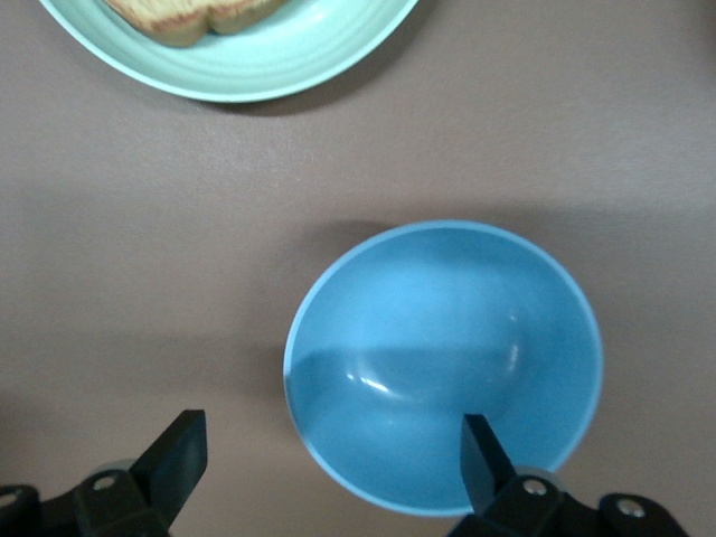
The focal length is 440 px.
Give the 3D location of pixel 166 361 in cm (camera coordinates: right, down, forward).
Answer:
(-11.1, 5.0, 24.5)

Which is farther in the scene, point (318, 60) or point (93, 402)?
point (93, 402)

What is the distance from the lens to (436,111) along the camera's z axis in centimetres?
21.7

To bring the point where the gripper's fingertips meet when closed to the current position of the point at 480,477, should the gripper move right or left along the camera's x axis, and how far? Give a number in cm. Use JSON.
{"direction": "right", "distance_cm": 4.5}

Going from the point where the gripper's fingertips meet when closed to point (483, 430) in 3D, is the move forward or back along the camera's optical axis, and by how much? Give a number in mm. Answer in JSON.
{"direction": "back", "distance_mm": 29}

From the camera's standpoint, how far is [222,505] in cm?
26.3

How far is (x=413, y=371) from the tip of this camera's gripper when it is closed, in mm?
86

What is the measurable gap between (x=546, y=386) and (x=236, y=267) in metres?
0.171

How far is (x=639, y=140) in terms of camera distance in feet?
0.720

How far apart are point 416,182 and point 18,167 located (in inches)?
8.19

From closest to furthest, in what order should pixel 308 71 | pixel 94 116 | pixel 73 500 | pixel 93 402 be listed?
pixel 73 500 < pixel 308 71 < pixel 94 116 < pixel 93 402

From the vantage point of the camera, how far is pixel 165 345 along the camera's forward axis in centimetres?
24.3

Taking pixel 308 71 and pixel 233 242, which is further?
pixel 233 242

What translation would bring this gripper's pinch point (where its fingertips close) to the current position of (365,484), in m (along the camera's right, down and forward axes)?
(0.012, 0.037, 0.039)

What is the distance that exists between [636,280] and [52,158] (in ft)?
1.039

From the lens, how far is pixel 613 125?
0.218m

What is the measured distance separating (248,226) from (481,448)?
0.160 meters

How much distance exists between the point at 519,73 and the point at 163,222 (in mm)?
198

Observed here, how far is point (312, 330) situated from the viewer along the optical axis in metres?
0.208

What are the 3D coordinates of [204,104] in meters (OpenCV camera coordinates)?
(-0.079, -0.085, 0.217)

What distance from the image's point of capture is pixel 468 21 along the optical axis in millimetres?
209

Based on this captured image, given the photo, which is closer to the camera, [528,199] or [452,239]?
[452,239]

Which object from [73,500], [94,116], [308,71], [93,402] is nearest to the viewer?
[73,500]

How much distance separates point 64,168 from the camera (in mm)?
224

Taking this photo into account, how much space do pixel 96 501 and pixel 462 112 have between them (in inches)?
8.29

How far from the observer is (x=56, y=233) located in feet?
0.758

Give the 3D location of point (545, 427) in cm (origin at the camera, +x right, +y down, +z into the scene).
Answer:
(8.8, 7.4, 20.7)
